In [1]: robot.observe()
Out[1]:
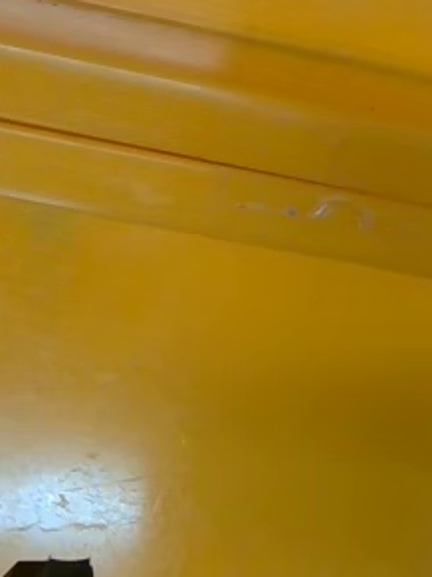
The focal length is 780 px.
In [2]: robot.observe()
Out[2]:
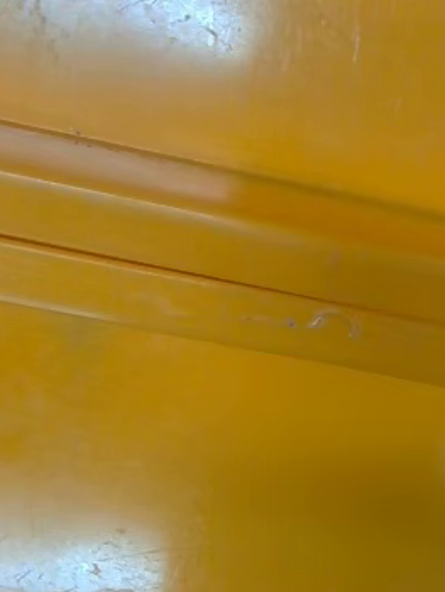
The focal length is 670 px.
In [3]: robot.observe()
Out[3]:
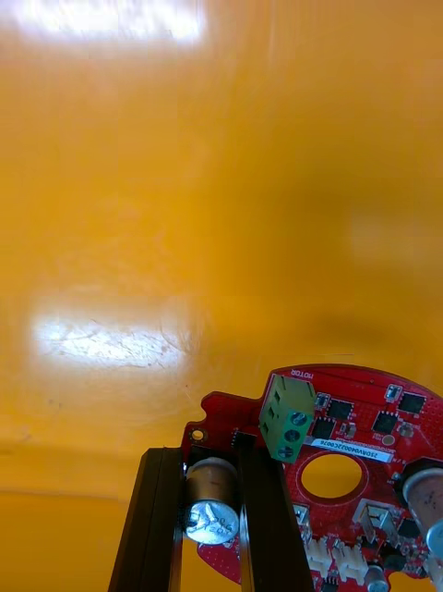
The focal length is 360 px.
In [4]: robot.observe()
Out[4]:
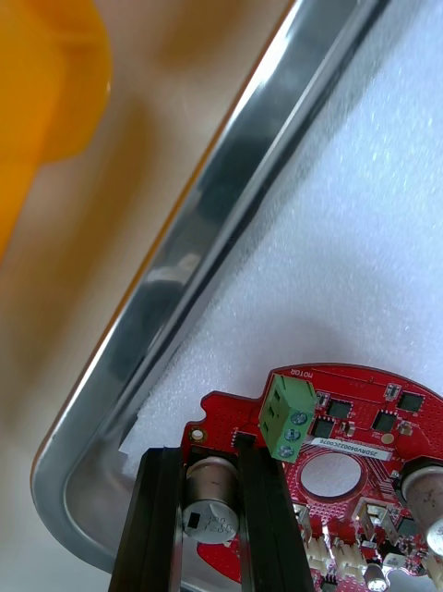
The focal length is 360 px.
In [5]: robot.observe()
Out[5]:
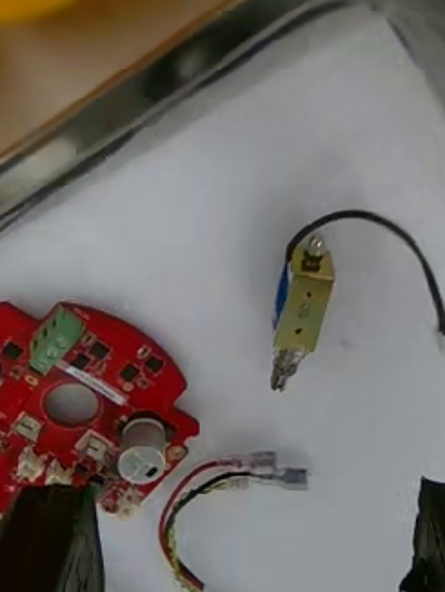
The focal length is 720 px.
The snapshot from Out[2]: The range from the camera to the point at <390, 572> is 24.1 centimeters.
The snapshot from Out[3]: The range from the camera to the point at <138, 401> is 17.9 centimeters.
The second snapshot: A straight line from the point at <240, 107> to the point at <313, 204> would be 3.7 centimeters long.
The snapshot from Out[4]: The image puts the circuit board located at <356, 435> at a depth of 11.4 centimeters.
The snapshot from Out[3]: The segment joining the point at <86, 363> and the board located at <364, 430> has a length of 12.2 centimeters.
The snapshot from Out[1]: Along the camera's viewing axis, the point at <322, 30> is 20.1 centimeters out.
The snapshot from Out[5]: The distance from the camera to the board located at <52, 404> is 26.3 centimeters.
